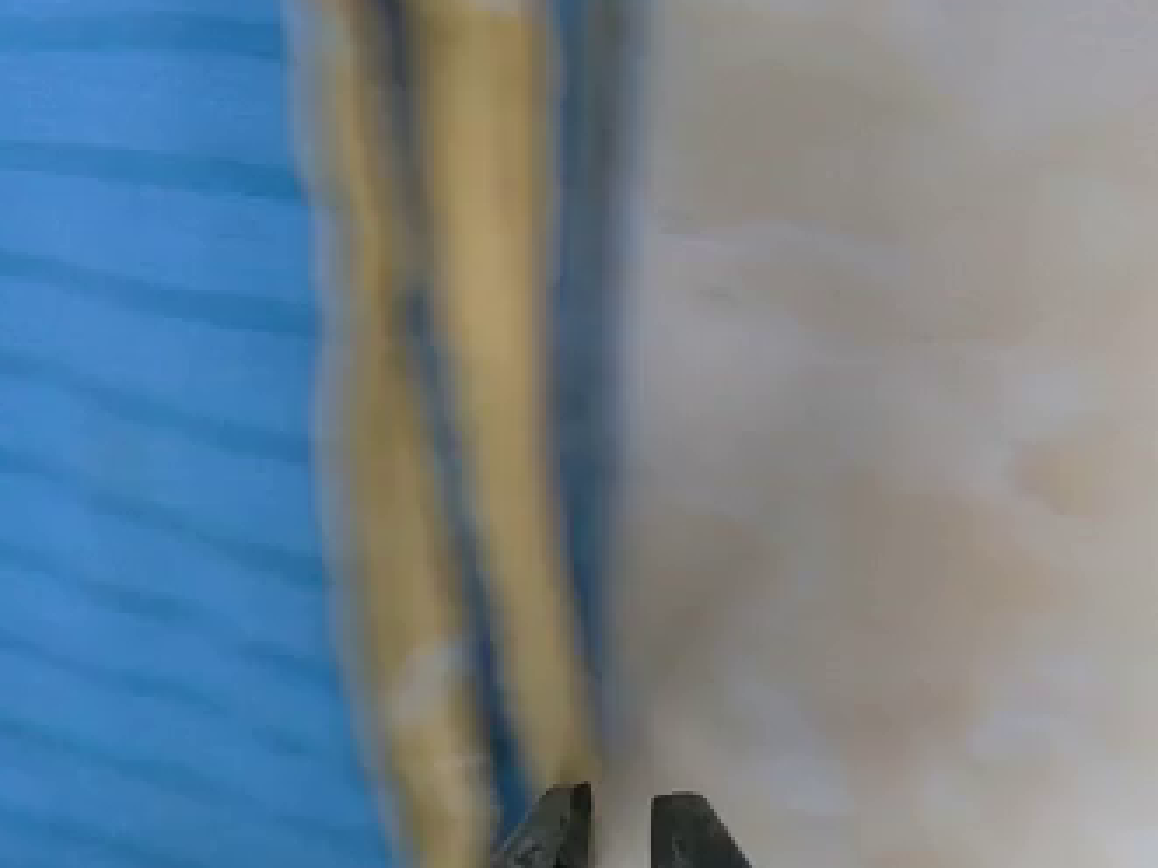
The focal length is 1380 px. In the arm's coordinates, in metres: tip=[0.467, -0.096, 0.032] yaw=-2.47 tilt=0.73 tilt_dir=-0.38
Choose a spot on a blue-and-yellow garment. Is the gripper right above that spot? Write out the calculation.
Blue-and-yellow garment: at (78, 190)
Where the gripper would land: (663, 790)
Error right in the image ≈ -0.054 m
Error up in the image ≈ 0.066 m
Image right, in the arm's axes = (cos(yaw), sin(yaw)) = (cos(-2.47), sin(-2.47)) = (-0.783, -0.622)
Image up, in the arm's axes = (-sin(yaw), cos(yaw)) = (0.622, -0.783)
Move = error right × image right + error up × image up = -0.054 × (-0.783, -0.622) + 0.066 × (0.622, -0.783) = (0.083, -0.018) m
New position = tip + move = (0.467, -0.096) + (0.083, -0.018) = (0.550, -0.114) m
Length of the move = √(0.083² + (-0.018)²) = 0.085 m
Lined up (within 0.02 m)? 0.085 ≥ 0.02, so no
